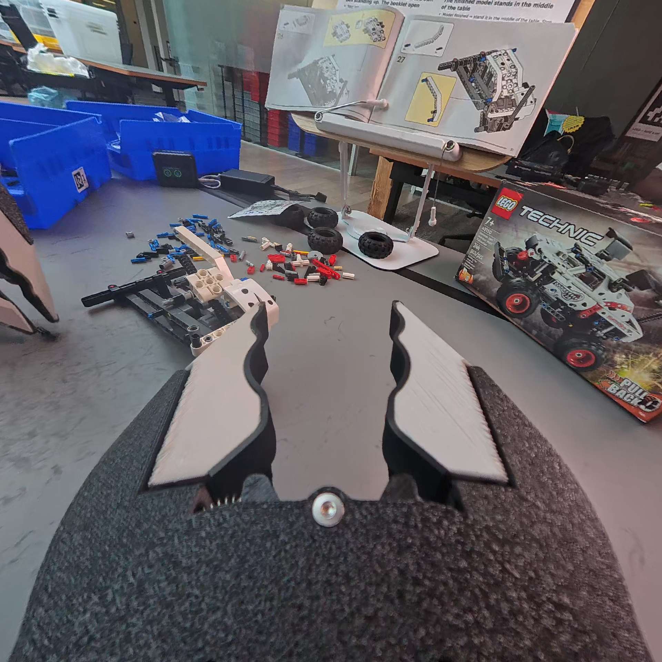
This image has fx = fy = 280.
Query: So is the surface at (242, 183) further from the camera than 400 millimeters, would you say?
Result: Yes.
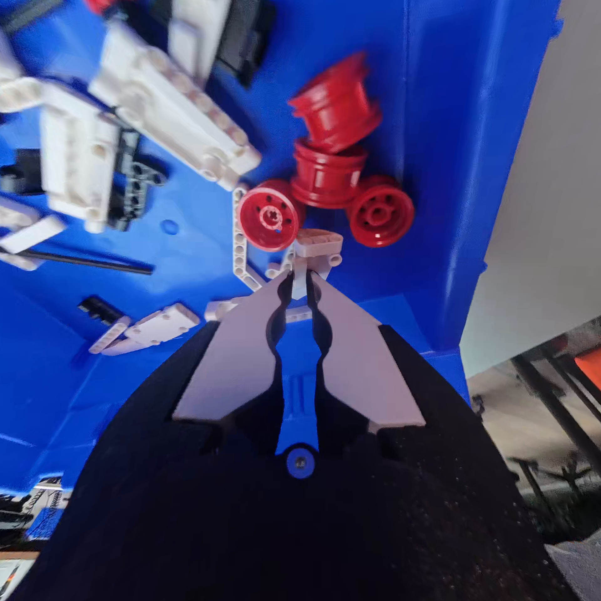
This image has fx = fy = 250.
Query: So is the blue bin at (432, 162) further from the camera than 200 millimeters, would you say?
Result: No.
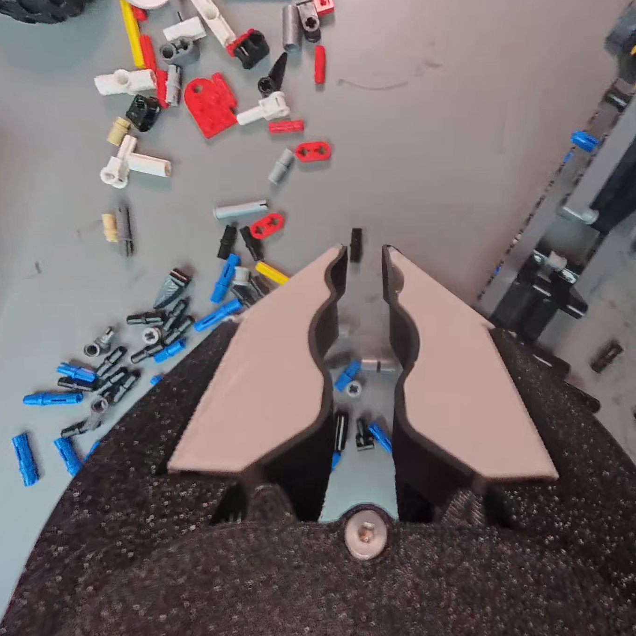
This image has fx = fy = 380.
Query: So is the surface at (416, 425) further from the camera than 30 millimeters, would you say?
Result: Yes.
